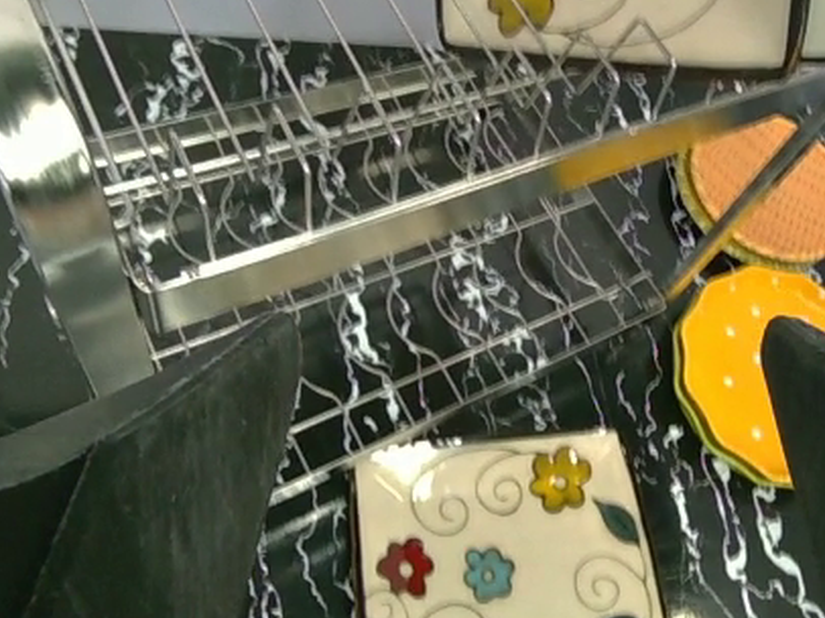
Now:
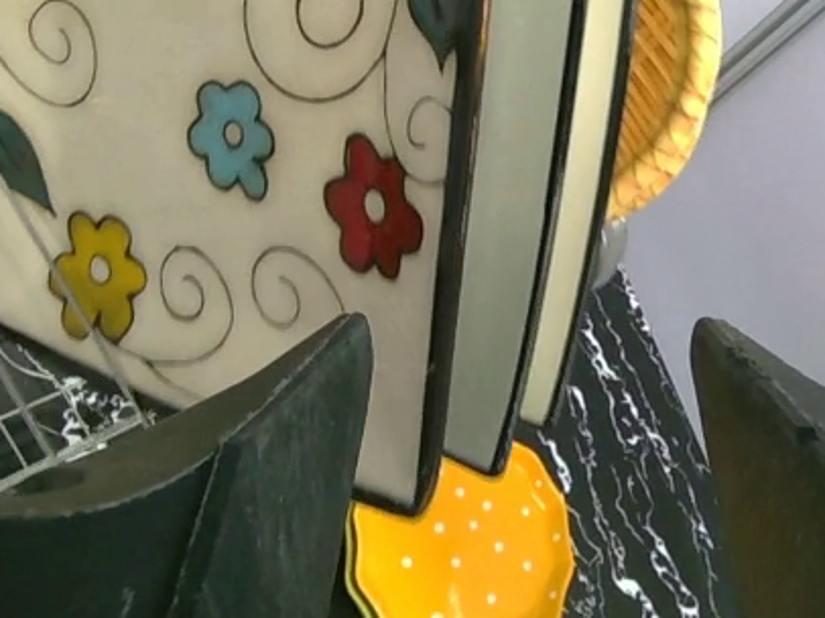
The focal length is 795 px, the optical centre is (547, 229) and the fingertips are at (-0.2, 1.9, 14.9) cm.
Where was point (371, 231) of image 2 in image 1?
out of view
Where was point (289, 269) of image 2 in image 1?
out of view
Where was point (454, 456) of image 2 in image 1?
[813, 54]
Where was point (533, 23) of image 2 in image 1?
out of view
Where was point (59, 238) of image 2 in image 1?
out of view
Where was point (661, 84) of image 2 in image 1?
out of view
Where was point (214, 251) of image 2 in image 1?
out of view
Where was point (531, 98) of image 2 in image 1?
out of view
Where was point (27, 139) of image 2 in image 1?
out of view
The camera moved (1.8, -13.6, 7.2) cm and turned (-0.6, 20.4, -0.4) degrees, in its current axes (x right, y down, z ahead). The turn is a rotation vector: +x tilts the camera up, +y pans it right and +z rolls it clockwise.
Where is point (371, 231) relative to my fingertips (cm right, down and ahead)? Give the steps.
In image 1: out of view, so can't triangulate
Depth ≈ 21.5 cm
Right of the camera = (x - centre x) · depth / focal length = (371 - 547) · 21.5 / 795 = -4.8 cm
Down from the camera = (y - centre y) · depth / focal length = (231 - 229) · 21.5 / 795 = 0.1 cm
Offset = (right, down, depth) - fingertips = (-4.8, 0.1, 21.5) - (-0.2, 1.9, 14.9) = (-4.6, -1.8, 6.6) cm
Is that point where the fingertips would close? no
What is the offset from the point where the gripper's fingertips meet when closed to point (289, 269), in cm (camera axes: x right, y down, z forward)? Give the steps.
In image 1: out of view, so can't triangulate
Depth ≈ 23.5 cm
Right of the camera = (x - centre x) · depth / focal length = (289 - 547) · 23.5 / 795 = -7.6 cm
Down from the camera = (y - centre y) · depth / focal length = (269 - 229) · 23.5 / 795 = 1.2 cm
Offset = (right, down, depth) - fingertips = (-7.6, 1.2, 23.5) - (-0.2, 1.9, 14.9) = (-7.4, -0.7, 8.6) cm
Is that point where the fingertips would close? no
